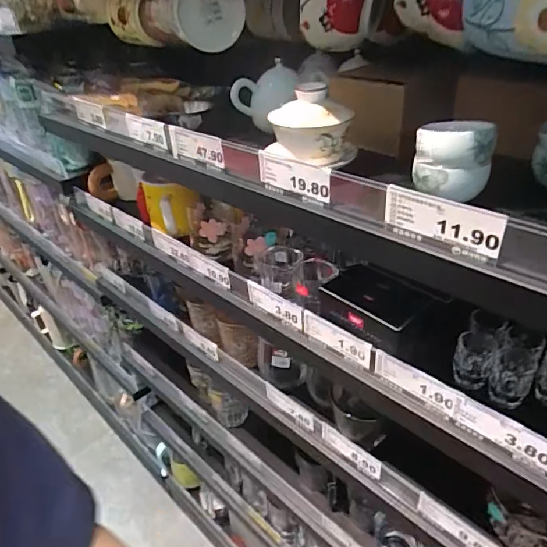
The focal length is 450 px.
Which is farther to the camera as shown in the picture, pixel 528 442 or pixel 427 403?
pixel 427 403

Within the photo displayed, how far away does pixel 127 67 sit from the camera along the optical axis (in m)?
1.078

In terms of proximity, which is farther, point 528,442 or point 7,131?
point 7,131

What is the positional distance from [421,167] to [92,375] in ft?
5.508

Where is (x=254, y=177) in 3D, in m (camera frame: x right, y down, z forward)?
(-0.020, -0.100, 0.473)

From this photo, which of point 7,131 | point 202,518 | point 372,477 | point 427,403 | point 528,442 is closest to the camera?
point 528,442

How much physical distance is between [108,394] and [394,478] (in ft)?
4.710

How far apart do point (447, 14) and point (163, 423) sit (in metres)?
1.160

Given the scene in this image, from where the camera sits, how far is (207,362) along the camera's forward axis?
0.773 meters

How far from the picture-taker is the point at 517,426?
0.373 metres

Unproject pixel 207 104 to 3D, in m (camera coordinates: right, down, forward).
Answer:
(-0.094, -0.241, 0.644)

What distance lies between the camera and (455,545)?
1.641 feet

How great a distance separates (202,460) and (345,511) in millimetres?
479

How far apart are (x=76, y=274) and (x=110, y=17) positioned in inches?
24.28

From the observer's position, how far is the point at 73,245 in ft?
3.917

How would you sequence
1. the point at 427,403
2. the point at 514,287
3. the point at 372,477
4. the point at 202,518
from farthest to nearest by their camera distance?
the point at 202,518
the point at 372,477
the point at 427,403
the point at 514,287

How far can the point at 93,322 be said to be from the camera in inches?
53.81

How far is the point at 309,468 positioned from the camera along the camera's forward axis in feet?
2.527

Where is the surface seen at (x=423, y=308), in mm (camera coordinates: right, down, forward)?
(151, 35, 456)

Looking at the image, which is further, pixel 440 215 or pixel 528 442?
pixel 528 442

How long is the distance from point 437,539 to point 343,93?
51.2 centimetres

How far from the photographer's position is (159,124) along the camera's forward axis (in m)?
0.562

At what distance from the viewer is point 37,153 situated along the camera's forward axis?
995mm
